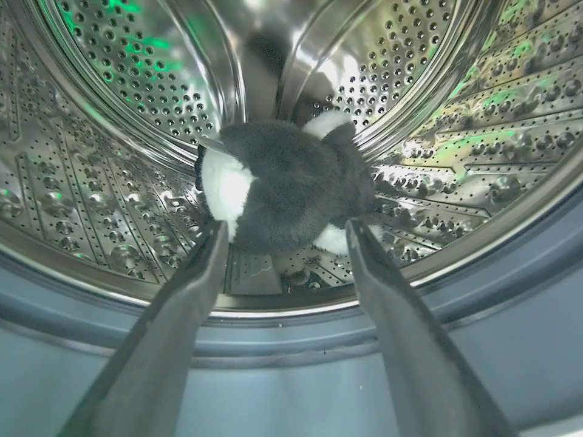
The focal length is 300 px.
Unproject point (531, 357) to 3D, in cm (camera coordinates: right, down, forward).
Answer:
(10.4, 6.0, 12.5)

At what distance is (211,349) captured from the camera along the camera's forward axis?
17.2cm

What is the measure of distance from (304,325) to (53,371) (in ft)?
0.41

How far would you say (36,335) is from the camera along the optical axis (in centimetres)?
12.9

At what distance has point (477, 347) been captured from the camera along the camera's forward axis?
0.463 feet

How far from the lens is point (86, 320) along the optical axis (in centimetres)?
14.9

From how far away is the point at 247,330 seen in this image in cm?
18.3

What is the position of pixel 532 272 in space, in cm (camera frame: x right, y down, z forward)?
(11.6, 2.6, 14.1)

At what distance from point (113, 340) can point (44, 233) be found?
70 millimetres

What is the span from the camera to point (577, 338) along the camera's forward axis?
4.57 inches

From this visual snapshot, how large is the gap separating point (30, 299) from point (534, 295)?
0.23 metres

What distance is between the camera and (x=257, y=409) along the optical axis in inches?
5.92

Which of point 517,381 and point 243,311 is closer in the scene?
point 517,381

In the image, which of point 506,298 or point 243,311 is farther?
point 243,311

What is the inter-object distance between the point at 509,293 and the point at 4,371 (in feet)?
0.73

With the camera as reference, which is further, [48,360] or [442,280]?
[442,280]

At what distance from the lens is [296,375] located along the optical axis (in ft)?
0.54
